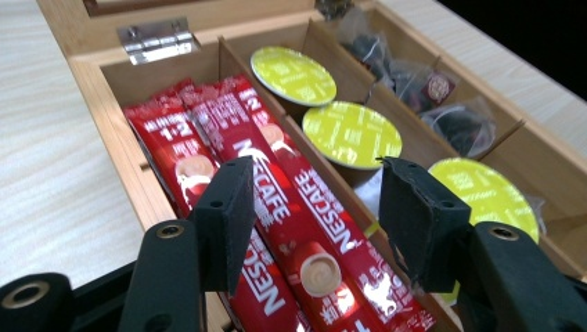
Find the distance between the point at 543,188 and the camera. Give it in cm. Just the number.
Answer: 19.3
Find the distance between the point at 179,166 and the camera. Give it in cm. Just the number.
Answer: 12.5
Find the distance between the point at 254,242 and the camera. Give it in cm. Just the number.
Answer: 11.5
Find the distance between the point at 11,219 and the camera. Give it in cm. Just the number.
Answer: 17.1
Find the distance between the point at 460,58 and the camera. Give it in cm. Just the number.
Answer: 36.9
